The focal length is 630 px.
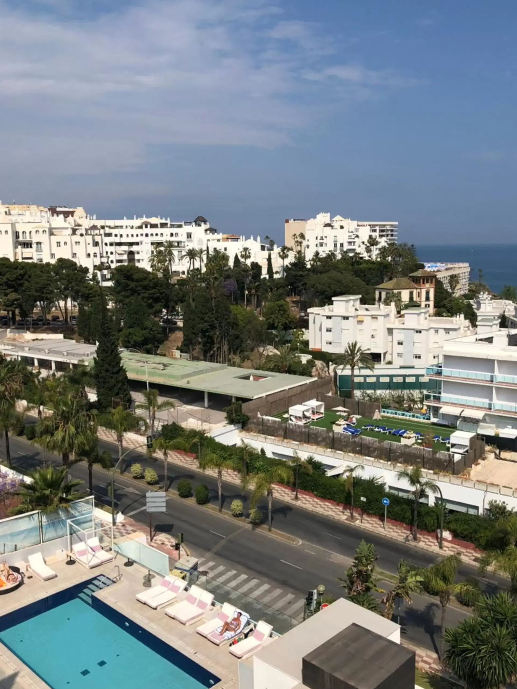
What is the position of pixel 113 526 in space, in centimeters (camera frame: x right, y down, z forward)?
(-707, 885, 3034)

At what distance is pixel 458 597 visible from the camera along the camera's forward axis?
27931mm

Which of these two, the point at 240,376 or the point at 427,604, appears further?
the point at 240,376

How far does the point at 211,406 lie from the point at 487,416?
77.1ft

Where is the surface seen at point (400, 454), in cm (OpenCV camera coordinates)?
(893, 693, 3950)

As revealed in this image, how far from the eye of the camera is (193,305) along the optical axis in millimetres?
77947

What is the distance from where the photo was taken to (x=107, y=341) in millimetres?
54529

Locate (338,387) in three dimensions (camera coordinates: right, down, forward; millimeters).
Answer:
(8250, 4426, 65256)

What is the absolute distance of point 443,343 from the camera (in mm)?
61182

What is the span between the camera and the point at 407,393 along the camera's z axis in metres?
60.4

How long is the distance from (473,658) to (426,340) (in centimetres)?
5766

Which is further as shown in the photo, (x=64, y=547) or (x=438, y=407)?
(x=438, y=407)

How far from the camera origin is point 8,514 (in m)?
31.0

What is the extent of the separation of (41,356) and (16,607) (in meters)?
49.3

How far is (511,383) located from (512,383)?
44mm

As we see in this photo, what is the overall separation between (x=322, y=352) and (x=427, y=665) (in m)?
55.4

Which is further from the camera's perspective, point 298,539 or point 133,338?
point 133,338

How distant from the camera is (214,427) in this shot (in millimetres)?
50606

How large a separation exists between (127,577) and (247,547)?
8645mm

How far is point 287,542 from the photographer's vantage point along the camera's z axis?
114ft

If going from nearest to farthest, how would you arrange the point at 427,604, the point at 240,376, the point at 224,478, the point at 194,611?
the point at 194,611 < the point at 427,604 < the point at 224,478 < the point at 240,376

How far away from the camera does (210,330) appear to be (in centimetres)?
7395

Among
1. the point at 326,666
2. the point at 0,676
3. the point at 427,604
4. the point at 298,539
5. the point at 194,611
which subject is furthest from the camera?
the point at 298,539
